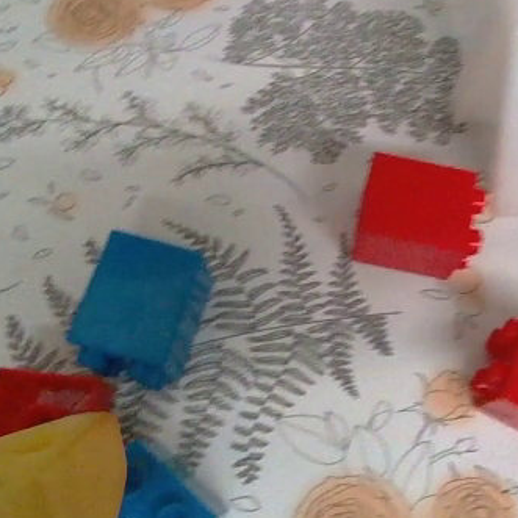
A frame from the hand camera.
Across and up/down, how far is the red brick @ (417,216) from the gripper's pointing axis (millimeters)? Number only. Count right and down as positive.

[24, 20]

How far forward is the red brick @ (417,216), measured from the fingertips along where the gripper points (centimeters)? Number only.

11.9

